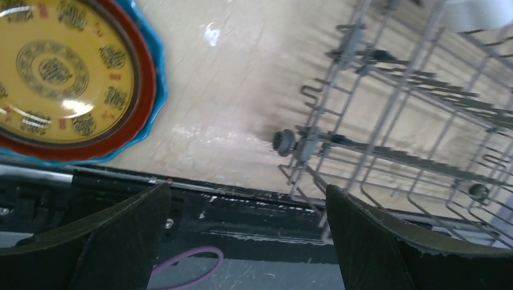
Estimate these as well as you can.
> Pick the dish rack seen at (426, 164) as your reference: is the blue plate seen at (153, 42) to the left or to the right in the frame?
left
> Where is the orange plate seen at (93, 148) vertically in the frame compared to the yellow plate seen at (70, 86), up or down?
down
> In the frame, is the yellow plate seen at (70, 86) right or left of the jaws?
left
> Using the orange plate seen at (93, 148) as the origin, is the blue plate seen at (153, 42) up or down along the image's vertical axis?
up
